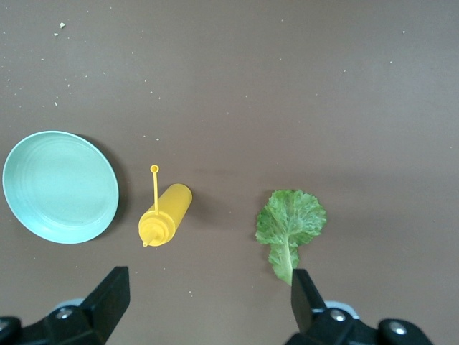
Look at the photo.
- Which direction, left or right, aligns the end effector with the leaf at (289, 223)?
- Right.
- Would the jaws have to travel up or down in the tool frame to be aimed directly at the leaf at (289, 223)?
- Down.
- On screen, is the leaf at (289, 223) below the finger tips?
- No.
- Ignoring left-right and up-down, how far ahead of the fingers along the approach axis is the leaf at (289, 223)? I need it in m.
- Around 0.303 meters.
